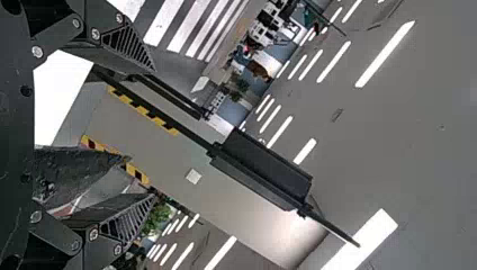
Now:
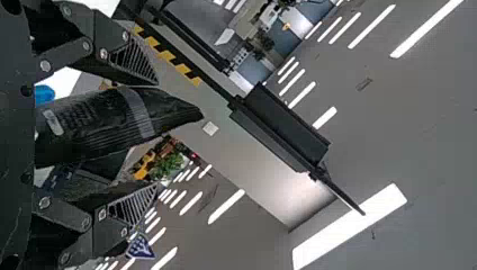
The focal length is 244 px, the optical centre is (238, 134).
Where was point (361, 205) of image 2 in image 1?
[354, 236]
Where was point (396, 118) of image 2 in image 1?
[371, 143]
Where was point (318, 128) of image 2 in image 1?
[300, 163]
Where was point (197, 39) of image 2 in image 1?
[172, 92]
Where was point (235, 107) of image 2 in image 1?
[214, 154]
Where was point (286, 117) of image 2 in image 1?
[266, 157]
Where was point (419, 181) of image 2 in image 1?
[404, 203]
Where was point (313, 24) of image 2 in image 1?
[282, 63]
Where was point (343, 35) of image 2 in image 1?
[310, 71]
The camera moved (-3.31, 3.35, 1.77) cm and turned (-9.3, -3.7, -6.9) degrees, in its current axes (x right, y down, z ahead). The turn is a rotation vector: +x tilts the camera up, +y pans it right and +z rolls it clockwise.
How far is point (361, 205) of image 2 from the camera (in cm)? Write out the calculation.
Match in image 1: (354, 236)
Lens distortion: small
Corrected for the turn = (354, 236) rotated by (9.3, 3.7, 6.9) degrees = (356, 208)
Disparity in x = 356 - 361 = -5 px, too small to triangulate
Depth by eye ~ 227.0 cm
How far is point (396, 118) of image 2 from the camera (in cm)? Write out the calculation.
Match in image 1: (371, 143)
Lens distortion: small
Corrected for the turn = (371, 143) rotated by (9.3, 3.7, 6.9) degrees = (393, 121)
Disparity in x = 393 - 396 = -3 px, too small to triangulate
Depth by eye ~ 276.6 cm
